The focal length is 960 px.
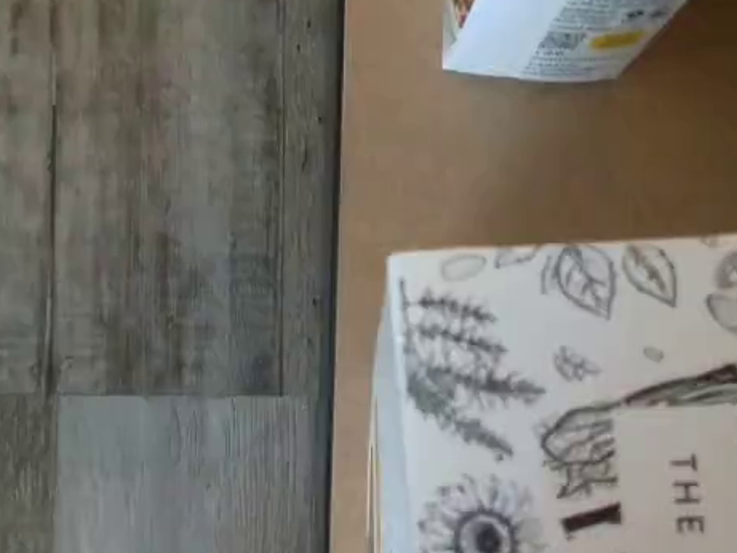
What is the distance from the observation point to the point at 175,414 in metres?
0.361

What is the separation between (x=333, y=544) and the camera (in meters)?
0.292

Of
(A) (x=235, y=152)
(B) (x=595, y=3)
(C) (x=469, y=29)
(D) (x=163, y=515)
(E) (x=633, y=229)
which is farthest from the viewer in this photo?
(A) (x=235, y=152)

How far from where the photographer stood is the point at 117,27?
0.385 m

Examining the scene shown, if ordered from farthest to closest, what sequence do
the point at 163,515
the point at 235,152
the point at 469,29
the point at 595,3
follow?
the point at 235,152 > the point at 163,515 > the point at 469,29 > the point at 595,3

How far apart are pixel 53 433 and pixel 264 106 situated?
0.489 ft

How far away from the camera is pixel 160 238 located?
372mm

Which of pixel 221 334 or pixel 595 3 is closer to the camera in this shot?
pixel 595 3

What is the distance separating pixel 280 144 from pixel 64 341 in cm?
11.2

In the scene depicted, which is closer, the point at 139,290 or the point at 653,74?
the point at 653,74

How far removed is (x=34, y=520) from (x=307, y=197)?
0.158m

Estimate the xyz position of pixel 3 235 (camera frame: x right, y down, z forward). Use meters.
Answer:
(-0.137, -0.015, 0.367)

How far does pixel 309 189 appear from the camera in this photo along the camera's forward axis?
38.1 cm

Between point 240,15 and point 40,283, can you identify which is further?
point 240,15

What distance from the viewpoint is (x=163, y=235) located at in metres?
0.373

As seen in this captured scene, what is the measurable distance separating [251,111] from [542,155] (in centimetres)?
12.8

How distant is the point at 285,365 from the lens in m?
0.368

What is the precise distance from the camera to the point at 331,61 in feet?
1.283

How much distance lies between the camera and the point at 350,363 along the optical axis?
0.298 metres

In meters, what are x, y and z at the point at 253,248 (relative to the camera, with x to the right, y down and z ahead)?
(-0.045, -0.011, 0.375)

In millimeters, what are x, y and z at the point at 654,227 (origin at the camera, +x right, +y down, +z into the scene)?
(92, -16, 310)

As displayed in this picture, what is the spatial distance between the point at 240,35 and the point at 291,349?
126 mm

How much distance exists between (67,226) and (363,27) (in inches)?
5.47
